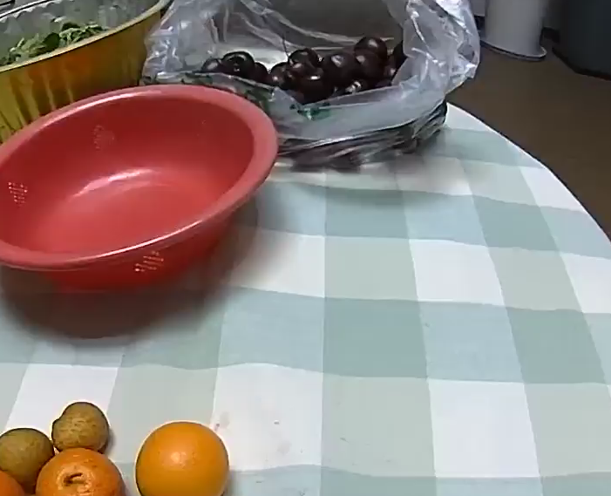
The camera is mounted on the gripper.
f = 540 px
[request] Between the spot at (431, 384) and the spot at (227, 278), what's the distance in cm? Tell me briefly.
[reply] Best guess: 12.8 cm.
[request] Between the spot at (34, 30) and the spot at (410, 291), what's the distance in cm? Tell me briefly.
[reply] Best guess: 48.7 cm.
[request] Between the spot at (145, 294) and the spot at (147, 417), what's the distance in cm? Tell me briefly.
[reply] Best guess: 8.2 cm.
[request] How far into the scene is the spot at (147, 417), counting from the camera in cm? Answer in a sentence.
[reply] I'd say 23.3 cm.
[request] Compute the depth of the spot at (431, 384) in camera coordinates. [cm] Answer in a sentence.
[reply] The spot at (431, 384) sits about 25.1 cm away.
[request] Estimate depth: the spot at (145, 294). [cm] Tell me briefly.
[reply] Roughly 29.3 cm from the viewpoint.
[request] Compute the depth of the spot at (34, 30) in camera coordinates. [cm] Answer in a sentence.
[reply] The spot at (34, 30) sits about 50.2 cm away.
